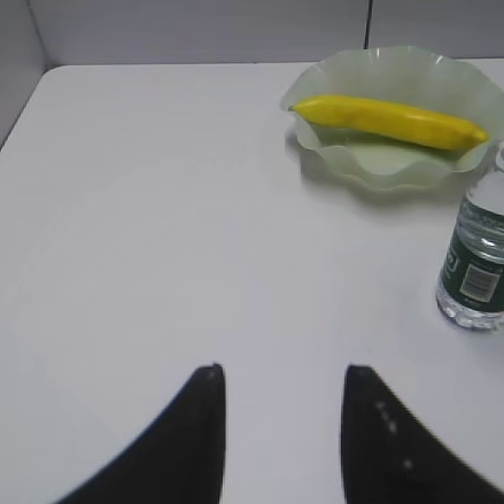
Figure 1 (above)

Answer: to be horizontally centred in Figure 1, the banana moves left.
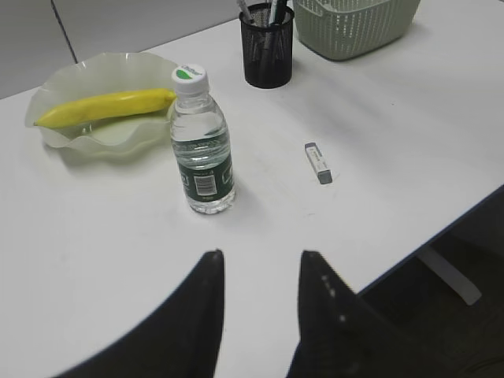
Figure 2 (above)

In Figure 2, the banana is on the left.
